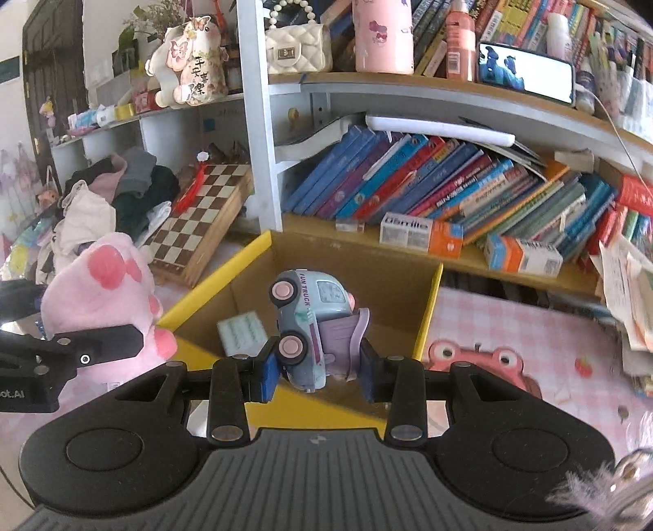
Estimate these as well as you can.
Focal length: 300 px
Query: Along the viewing direction, how far away is point (125, 257)?
A) 14.9 centimeters B) 35.4 centimeters C) 23.0 centimeters D) 54.6 centimeters
Result: A) 14.9 centimeters
Query: Along the viewing direction, how far away is point (105, 225)?
A) 29.4 centimeters B) 47.8 centimeters C) 77.6 centimeters D) 18.1 centimeters
Result: B) 47.8 centimeters
Query: Along the viewing direction, how far away is point (414, 253)?
A) 50.8 centimeters B) 27.8 centimeters
Result: A) 50.8 centimeters
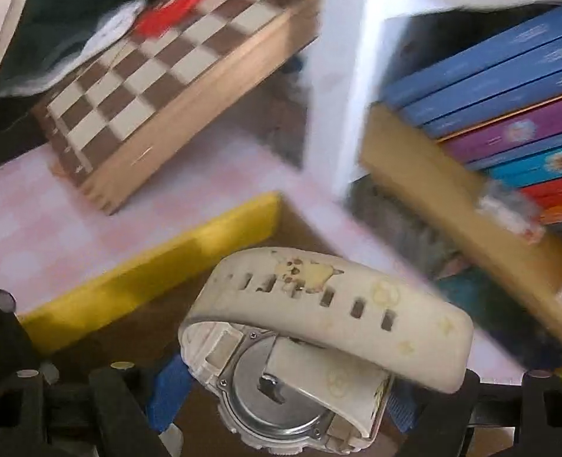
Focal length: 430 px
Query: Along the viewing direction, how far away is point (450, 116)?
A) 132.7 centimeters B) 33.7 centimeters C) 66.9 centimeters D) 17.0 centimeters
Result: B) 33.7 centimeters
Query: Along the viewing direction, how far away is point (29, 409)?
A) 6.6 centimeters B) 3.2 centimeters C) 1.5 centimeters D) 13.9 centimeters
Result: A) 6.6 centimeters
Query: Along the viewing direction, how far away is point (477, 301)?
A) 34.8 centimeters B) 75.0 centimeters C) 161.8 centimeters
Result: A) 34.8 centimeters
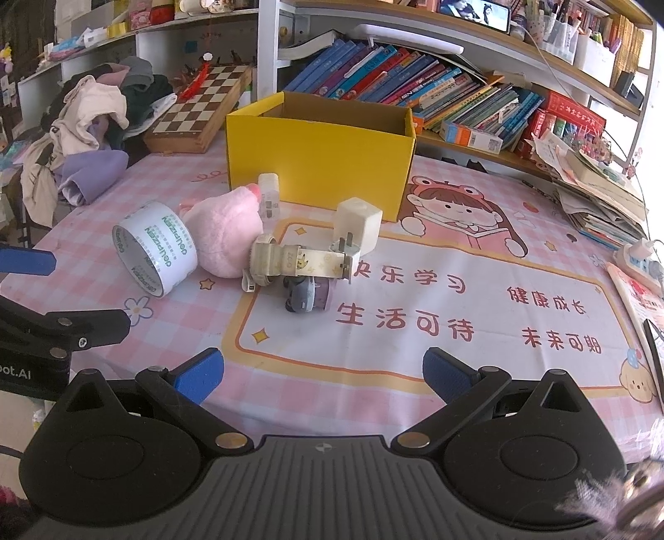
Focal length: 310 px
Query: Along the viewing direction, how far away is point (211, 355)?
A) 11.7 centimeters B) 7.5 centimeters C) 4.9 centimeters D) 3.1 centimeters
Result: A) 11.7 centimeters
Query: Along the viewing direction, how far away is point (189, 278)?
A) 29.8 centimeters B) 49.0 centimeters
Result: A) 29.8 centimeters
Query: Along the viewing direction, how far away is point (255, 236)?
A) 59.1 centimeters B) 27.6 centimeters
Result: B) 27.6 centimeters
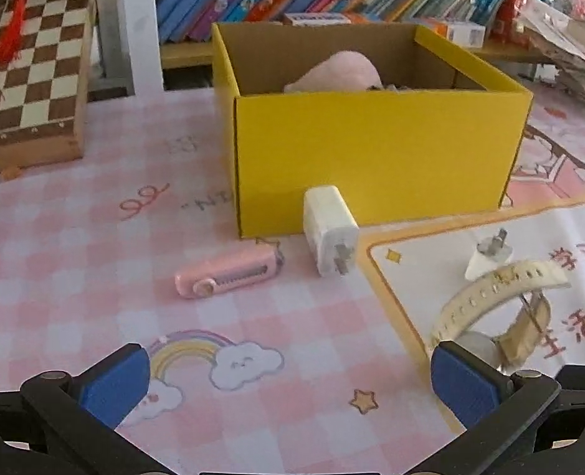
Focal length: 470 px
Query: Along the viewing direction, how far away is point (200, 88)?
A) 33.3 centimeters B) 59.5 centimeters C) 10.4 centimeters D) 18.6 centimeters
Result: B) 59.5 centimeters
Query: Along the viewing direction, how far away is point (267, 327)?
A) 46.9 centimeters B) 18.7 centimeters C) 29.6 centimeters D) 11.8 centimeters
Result: C) 29.6 centimeters
Query: Along the viewing direction, how far away is point (483, 208)?
A) 39.9 centimeters B) 27.7 centimeters
Result: A) 39.9 centimeters
